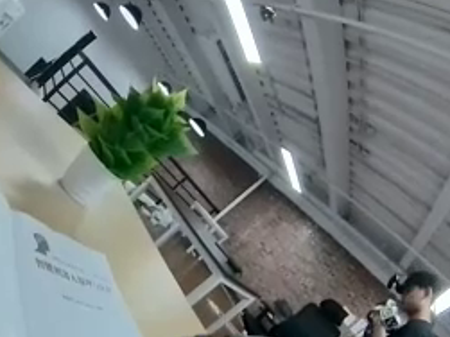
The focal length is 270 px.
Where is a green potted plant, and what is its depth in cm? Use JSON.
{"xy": [142, 129], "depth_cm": 47.3}
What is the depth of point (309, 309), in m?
2.491
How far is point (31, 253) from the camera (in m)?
0.256
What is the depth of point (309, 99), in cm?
343.1
